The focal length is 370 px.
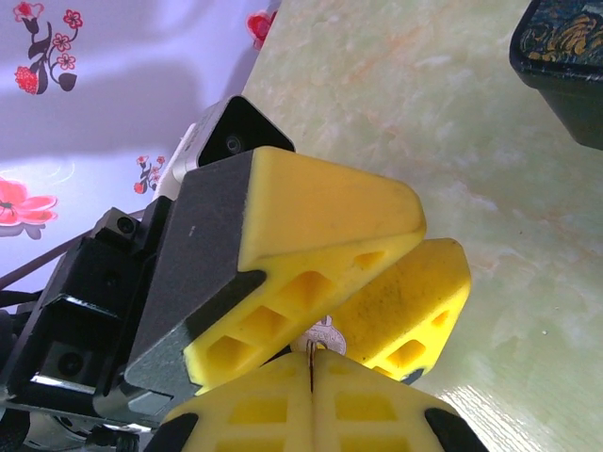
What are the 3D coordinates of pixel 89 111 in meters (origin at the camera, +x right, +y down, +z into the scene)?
(-0.293, -0.158, 0.497)

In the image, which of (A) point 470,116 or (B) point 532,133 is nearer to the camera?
(B) point 532,133

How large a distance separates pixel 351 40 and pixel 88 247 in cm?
33.6

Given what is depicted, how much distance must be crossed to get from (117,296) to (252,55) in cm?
55.4

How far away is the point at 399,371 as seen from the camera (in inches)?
4.15

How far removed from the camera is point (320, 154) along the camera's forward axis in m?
0.35

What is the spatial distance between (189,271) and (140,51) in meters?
0.53

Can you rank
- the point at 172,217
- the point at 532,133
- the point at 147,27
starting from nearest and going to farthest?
the point at 172,217 < the point at 532,133 < the point at 147,27

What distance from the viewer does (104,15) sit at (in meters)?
0.46

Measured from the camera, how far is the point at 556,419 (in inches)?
6.92

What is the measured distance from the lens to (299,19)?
0.44 metres

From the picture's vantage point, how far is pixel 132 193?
0.57 meters

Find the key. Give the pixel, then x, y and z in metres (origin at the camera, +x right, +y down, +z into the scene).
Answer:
(325, 335), at (0.006, 0.029, 0.098)

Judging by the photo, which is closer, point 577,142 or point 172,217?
point 172,217

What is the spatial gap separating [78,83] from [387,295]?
53.6cm

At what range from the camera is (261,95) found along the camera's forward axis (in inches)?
18.53

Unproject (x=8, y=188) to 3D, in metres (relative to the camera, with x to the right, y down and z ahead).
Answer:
(-0.396, -0.051, 0.487)

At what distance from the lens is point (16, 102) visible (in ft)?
1.49
